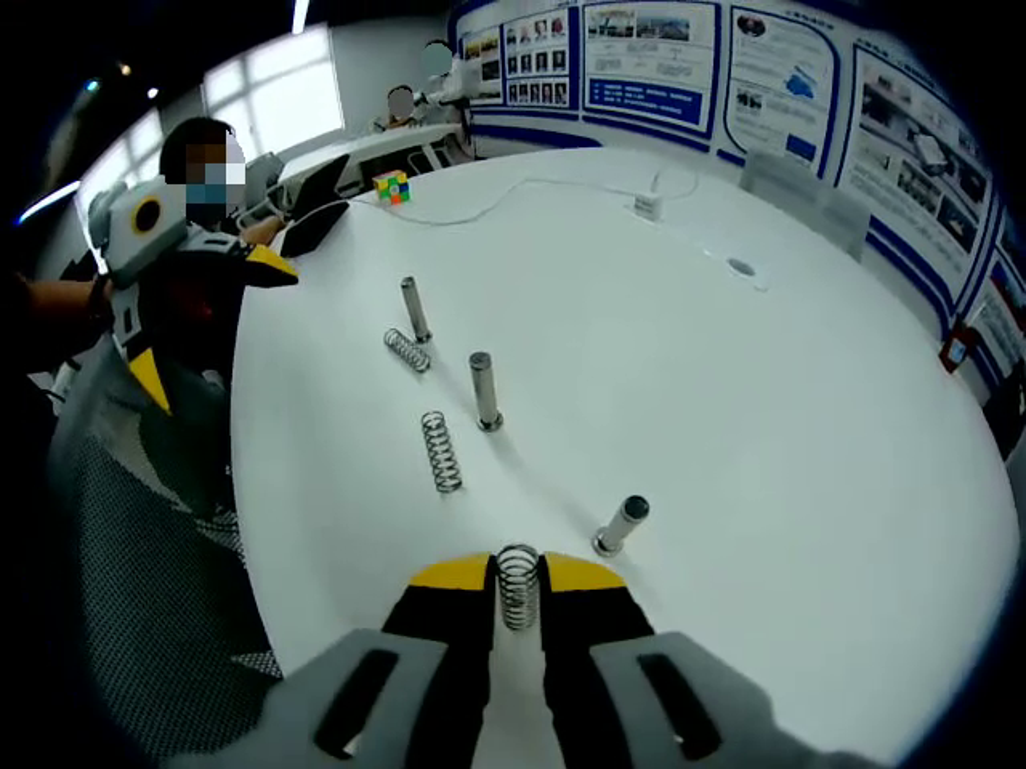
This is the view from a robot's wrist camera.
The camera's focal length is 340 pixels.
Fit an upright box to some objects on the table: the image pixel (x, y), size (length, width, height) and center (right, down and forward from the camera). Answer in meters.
- metal pin: [608, 540]; [0.012, 0.012, 0.057]; [0.048, 0.068, 0.140] m
- metal pin: [491, 418]; [0.013, 0.011, 0.058]; [-0.014, 0.008, 0.194] m

